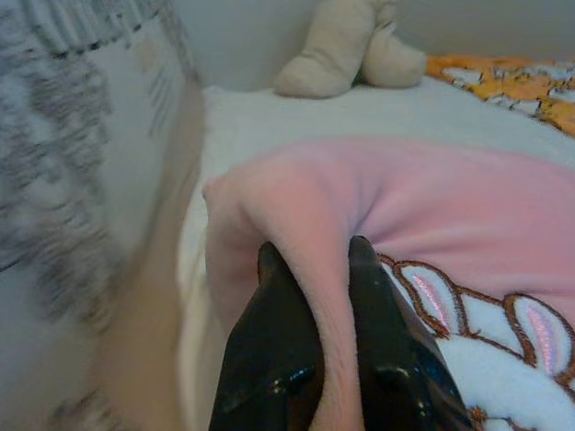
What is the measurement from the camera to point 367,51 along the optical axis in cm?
113.3

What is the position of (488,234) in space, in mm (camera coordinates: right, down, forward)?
(64, 6, 119)

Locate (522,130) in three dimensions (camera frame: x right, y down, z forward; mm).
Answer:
(525, -191, 836)

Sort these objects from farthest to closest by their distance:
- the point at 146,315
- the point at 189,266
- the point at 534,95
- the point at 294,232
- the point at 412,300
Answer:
the point at 534,95
the point at 189,266
the point at 146,315
the point at 412,300
the point at 294,232

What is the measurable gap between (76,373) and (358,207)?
8.49 inches

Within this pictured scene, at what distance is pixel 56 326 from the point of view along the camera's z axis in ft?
0.723

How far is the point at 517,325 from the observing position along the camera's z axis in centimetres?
9.9

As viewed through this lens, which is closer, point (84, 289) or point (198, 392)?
point (84, 289)

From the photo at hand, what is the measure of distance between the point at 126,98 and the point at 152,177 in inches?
4.03

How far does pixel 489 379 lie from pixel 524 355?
0.051 feet

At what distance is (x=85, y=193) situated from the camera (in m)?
0.294

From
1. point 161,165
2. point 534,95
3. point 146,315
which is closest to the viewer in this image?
point 146,315

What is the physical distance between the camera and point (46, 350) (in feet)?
0.680

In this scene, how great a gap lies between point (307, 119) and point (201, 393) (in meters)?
0.734

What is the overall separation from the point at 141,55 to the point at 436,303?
0.629 metres

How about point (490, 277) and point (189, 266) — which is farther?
point (189, 266)

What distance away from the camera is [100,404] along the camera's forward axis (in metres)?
0.241

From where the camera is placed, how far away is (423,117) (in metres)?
0.919

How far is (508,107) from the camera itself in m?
0.963

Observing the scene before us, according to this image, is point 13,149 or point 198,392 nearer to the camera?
point 13,149

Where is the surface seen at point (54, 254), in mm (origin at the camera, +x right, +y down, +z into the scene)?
(-144, 24, 234)

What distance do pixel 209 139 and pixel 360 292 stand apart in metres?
0.821

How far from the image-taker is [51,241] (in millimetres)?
233
